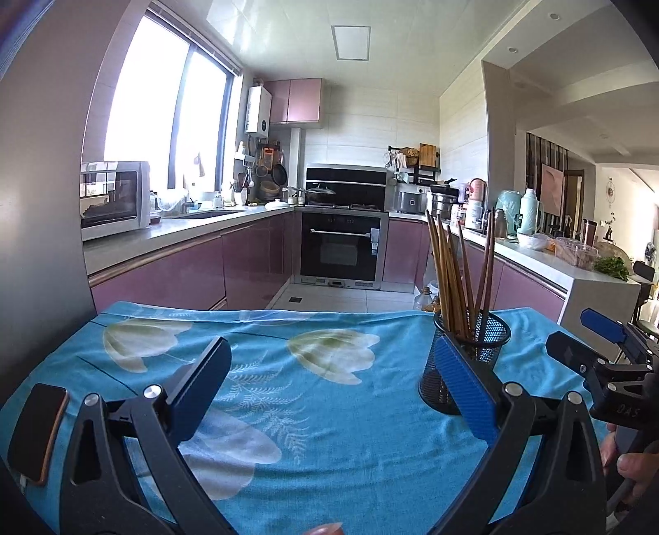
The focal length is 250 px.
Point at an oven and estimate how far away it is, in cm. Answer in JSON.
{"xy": [342, 251], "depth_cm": 248.3}
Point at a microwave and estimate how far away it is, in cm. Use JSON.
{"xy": [122, 203], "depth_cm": 61.5}
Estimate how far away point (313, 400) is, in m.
0.248
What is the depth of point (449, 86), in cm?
200.2
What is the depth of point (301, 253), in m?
2.518
